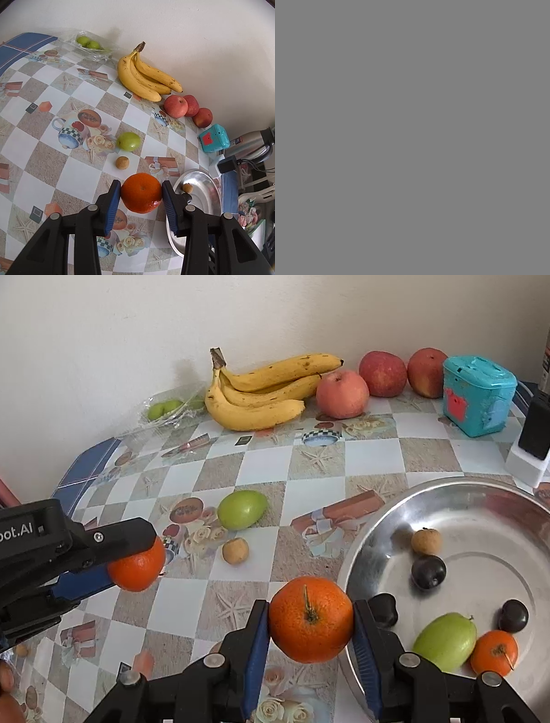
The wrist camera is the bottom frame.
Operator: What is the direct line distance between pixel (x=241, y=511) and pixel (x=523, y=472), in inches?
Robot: ~12.3 in
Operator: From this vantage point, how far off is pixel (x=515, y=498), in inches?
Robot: ~7.3 in
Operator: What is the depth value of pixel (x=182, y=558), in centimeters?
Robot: ~29.9 cm
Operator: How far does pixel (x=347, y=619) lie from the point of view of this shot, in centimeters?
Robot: ~10.1 cm
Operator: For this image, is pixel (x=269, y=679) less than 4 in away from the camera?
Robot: no
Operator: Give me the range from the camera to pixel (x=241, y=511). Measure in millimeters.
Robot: ~276 mm
